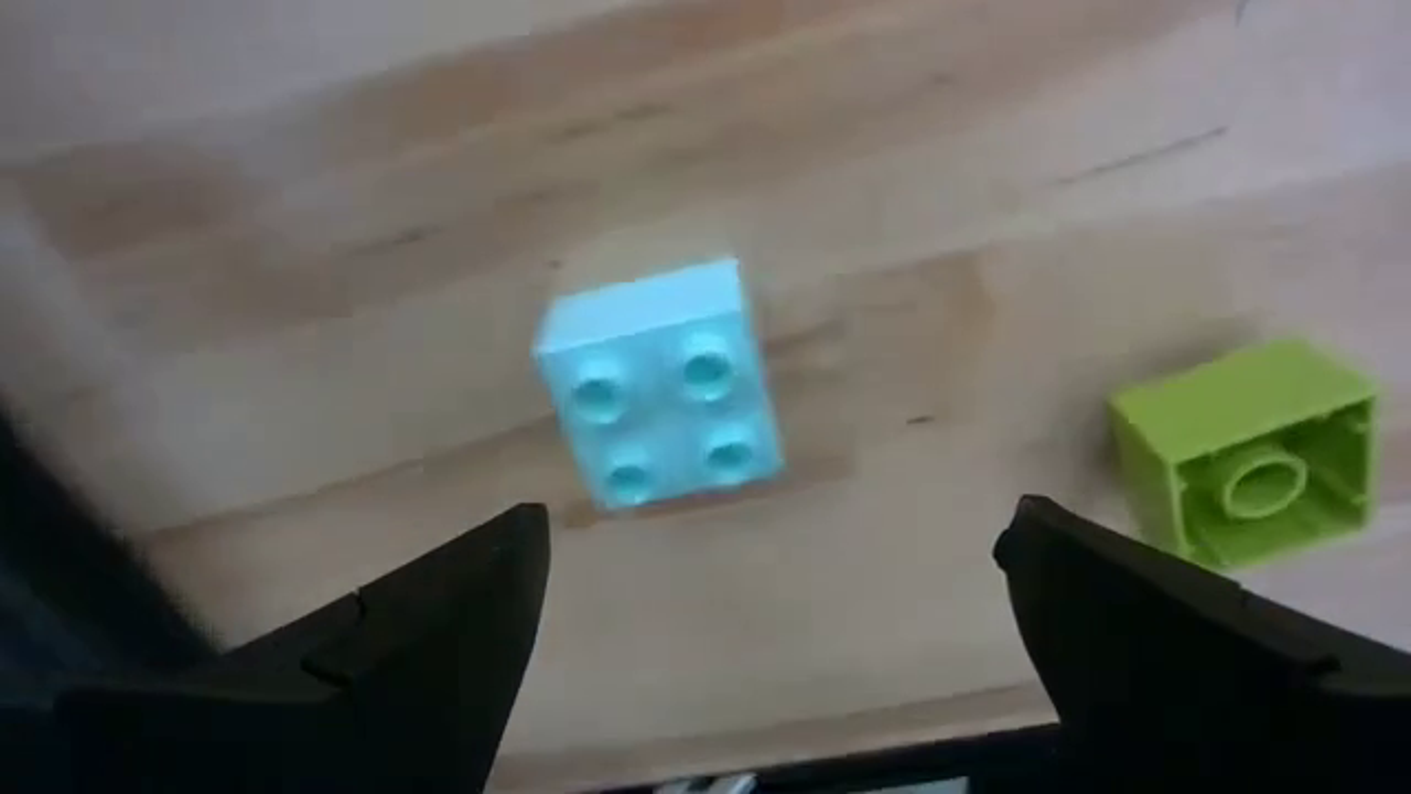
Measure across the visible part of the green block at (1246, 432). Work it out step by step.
Actual size ≈ 3.6 cm
Edges: (1221, 358), (1287, 553)
Size in the image = sqrt((1287 - 1221)^2 + (553 - 358)^2) = 206 px
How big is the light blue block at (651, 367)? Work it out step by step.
Actual size ≈ 3.6 cm
Edges: (630, 283), (683, 495)
Size in the image = sqrt((683 - 630)^2 + (495 - 283)^2) = 219 px
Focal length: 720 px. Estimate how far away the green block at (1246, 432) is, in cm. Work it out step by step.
Distance = focal length * actual size / size in the image = 720 * 3.6 / 206 = 12.6 cm
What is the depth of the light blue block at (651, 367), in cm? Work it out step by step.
Distance = focal length * actual size / size in the image = 720 * 3.6 / 219 = 11.8 cm
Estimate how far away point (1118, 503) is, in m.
0.15
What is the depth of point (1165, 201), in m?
0.12
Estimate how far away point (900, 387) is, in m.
0.14
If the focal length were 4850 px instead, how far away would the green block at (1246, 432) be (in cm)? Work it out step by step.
Distance = focal length * actual size / size in the image = 4850 * 3.6 / 206 = 84.8 cm
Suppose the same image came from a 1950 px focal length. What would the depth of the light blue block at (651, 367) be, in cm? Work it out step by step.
Distance = focal length * actual size / size in the image = 1950 * 3.6 / 219 = 32.1 cm
